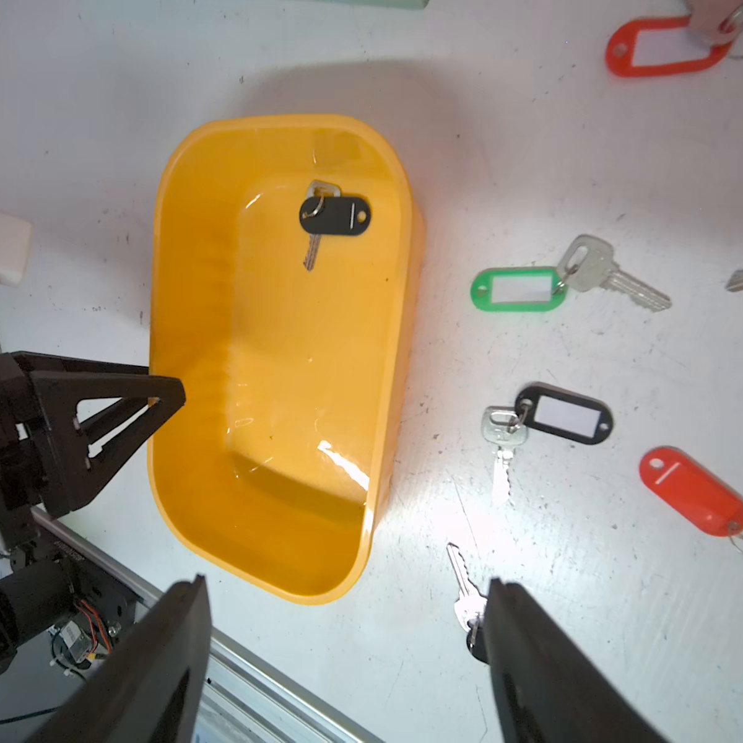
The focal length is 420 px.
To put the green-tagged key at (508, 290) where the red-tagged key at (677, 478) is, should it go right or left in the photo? Right
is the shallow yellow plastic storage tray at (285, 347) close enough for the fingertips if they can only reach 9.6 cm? No
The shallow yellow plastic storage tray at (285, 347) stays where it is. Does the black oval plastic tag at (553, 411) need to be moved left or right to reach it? Left
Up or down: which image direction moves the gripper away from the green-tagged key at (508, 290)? Down
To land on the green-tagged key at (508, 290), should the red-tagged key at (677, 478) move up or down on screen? Up
